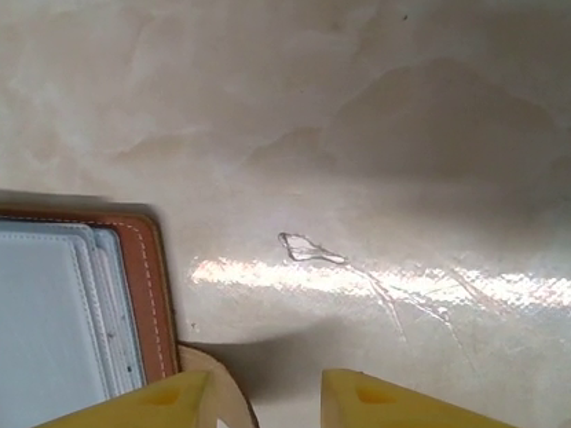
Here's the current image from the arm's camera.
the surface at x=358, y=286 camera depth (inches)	5
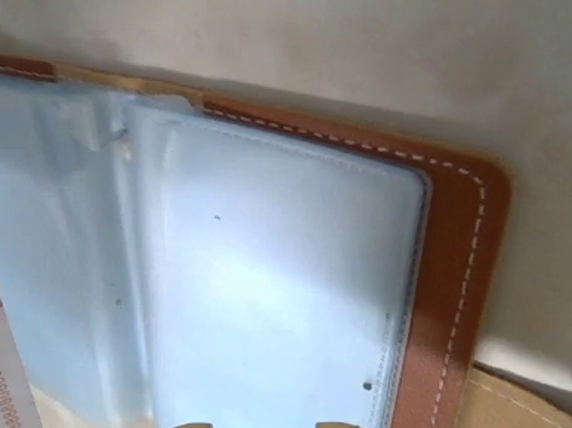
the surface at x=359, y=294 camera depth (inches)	4
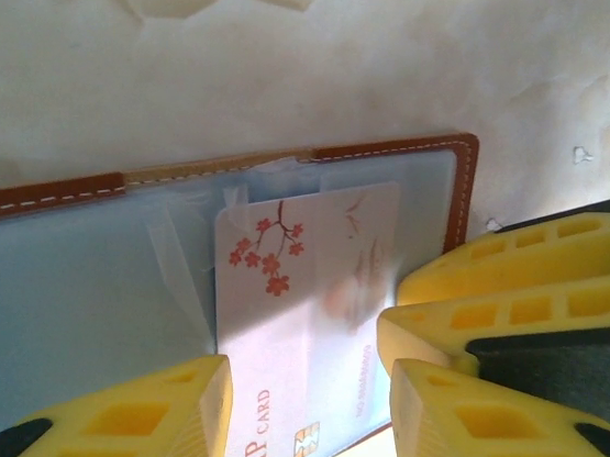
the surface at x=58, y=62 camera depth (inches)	3
